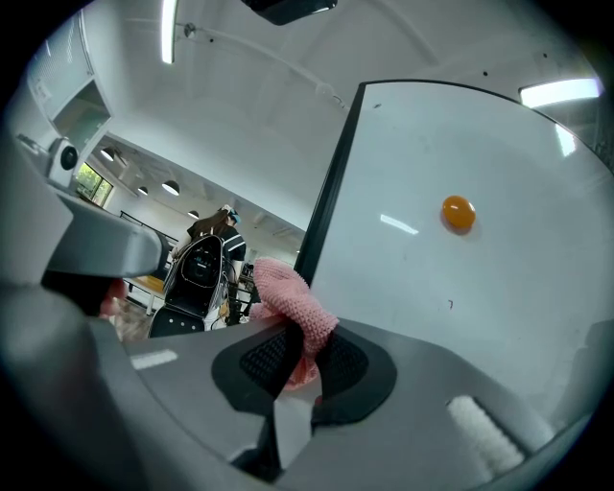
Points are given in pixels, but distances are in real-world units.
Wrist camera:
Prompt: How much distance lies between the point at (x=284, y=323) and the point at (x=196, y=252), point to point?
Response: 2.8 ft

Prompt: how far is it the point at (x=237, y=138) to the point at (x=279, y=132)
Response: 2.7 ft

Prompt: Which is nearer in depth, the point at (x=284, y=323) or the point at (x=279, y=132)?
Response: the point at (x=284, y=323)

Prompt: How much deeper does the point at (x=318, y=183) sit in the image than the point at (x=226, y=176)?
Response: 3.3 ft

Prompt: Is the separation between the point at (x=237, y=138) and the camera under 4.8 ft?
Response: no

